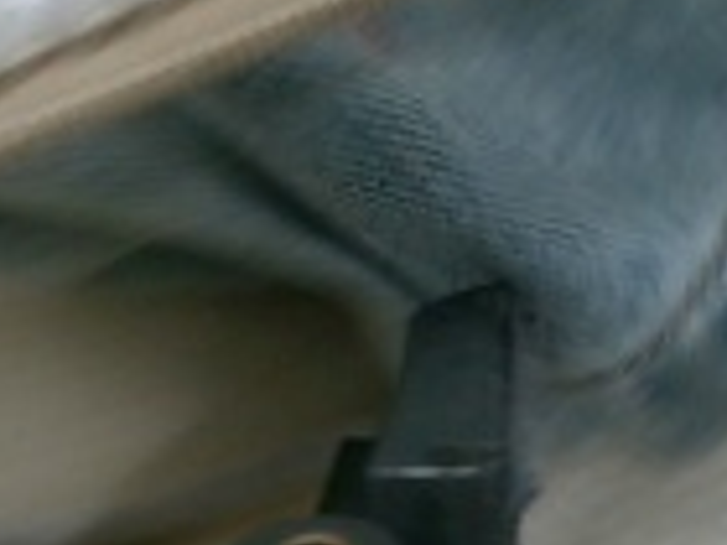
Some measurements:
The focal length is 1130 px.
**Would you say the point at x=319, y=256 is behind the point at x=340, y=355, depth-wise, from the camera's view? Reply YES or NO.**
NO

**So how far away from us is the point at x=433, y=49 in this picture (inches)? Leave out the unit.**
3.8

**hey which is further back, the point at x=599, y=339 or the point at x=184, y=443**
point at x=184, y=443

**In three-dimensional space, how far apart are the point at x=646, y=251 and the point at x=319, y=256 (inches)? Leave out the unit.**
1.3

